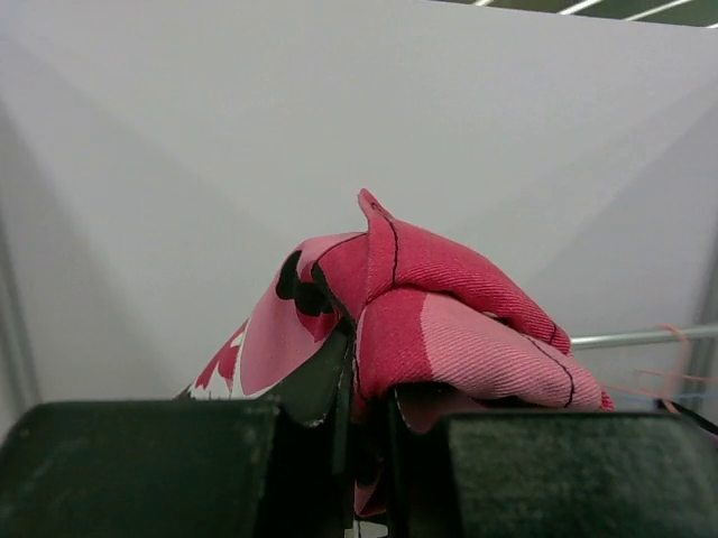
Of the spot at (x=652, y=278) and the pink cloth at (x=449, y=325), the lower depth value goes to the pink cloth at (x=449, y=325).
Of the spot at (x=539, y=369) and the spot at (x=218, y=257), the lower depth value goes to the spot at (x=539, y=369).
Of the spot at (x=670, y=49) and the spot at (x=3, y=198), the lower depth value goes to the spot at (x=3, y=198).
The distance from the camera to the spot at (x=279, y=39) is 51.5 cm.
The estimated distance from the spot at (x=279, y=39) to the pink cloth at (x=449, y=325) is 52.6 cm.
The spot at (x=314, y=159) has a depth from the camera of 57.4 cm.
